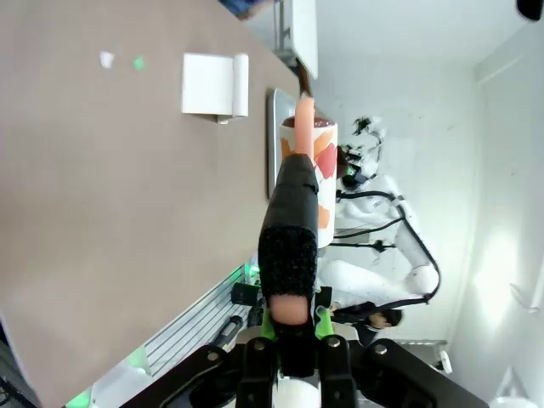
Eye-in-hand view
Measured from the camera, the lint roller at (289, 256) is 90 millimeters away.
In terms of distance to the camera, between the surface at (102, 270) and the surface at (510, 167) the larger belongs to the surface at (510, 167).
Between the surface at (168, 143) and the surface at (377, 55), the one lying at greater depth is the surface at (377, 55).
From the lens, the surface at (42, 71) is about 222 millimeters away.
